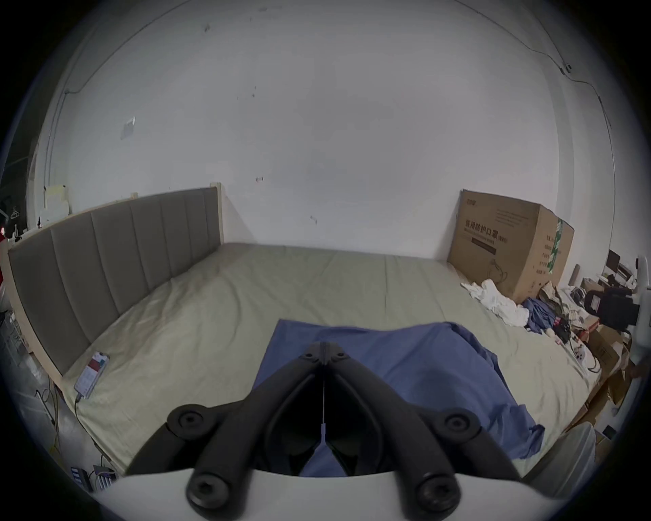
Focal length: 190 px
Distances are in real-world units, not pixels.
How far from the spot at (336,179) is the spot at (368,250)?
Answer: The spot at (368,250) and the spot at (336,179) sit about 46.5 centimetres from each other.
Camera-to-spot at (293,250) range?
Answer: Seen from the camera, the spot at (293,250) lies at a depth of 107.5 centimetres.
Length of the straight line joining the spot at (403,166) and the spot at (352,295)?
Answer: The distance from the spot at (403,166) to the spot at (352,295) is 81.4 centimetres.
